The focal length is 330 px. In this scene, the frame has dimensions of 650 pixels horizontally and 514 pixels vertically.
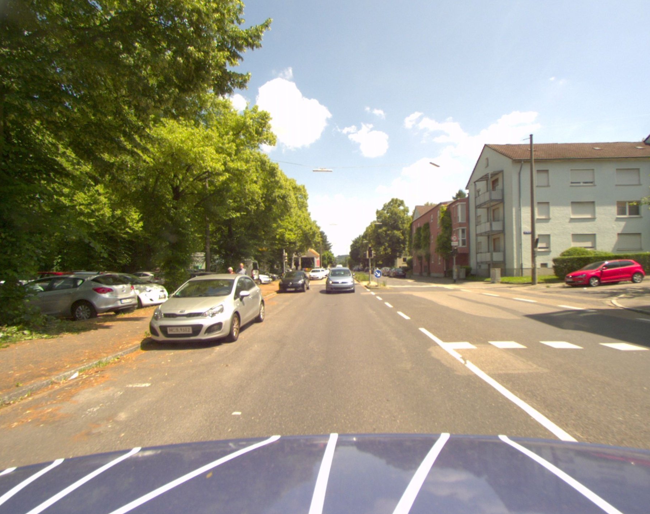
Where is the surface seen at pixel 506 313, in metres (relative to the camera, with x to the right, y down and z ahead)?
(6.06, 1.89, 10.70)

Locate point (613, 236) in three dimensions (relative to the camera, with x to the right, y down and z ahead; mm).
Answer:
(24540, -1713, 27200)

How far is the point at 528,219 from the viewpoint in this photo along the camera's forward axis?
27465 millimetres

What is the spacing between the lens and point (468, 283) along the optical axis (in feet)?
86.9

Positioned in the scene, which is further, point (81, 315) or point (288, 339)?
point (81, 315)

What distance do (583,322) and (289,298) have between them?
13.0 meters

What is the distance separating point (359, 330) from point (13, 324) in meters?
7.91

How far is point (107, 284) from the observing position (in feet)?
34.4

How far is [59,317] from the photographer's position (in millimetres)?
9781

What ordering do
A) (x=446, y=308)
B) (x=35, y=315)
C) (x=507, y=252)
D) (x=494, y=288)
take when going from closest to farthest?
1. (x=35, y=315)
2. (x=446, y=308)
3. (x=494, y=288)
4. (x=507, y=252)

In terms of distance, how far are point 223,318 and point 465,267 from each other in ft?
99.4

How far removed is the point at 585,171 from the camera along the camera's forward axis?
27616 millimetres

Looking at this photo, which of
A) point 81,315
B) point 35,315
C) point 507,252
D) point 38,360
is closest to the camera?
point 38,360

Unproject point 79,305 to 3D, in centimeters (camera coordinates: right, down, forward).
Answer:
(-729, 145, 1000)

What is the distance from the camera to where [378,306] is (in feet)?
42.4

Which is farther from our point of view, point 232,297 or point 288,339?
point 232,297

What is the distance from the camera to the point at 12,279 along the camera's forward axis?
774cm

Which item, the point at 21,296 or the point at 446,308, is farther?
the point at 446,308

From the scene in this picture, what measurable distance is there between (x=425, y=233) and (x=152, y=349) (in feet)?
142

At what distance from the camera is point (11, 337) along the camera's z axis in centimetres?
721

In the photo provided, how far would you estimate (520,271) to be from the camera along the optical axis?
27.4m

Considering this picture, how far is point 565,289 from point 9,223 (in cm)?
2364

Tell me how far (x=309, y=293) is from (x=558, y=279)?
16787mm
